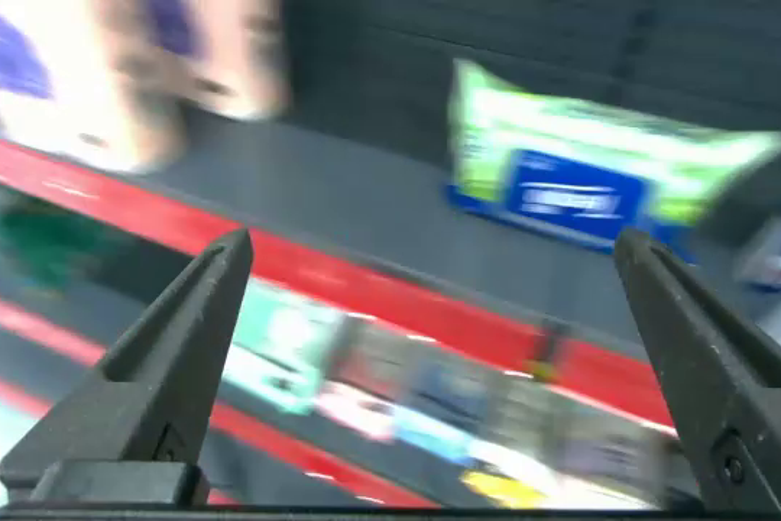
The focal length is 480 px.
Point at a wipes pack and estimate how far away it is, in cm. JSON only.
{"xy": [579, 168], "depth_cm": 31.6}
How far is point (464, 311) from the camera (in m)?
0.32
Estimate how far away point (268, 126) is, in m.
0.46
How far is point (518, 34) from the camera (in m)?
0.47
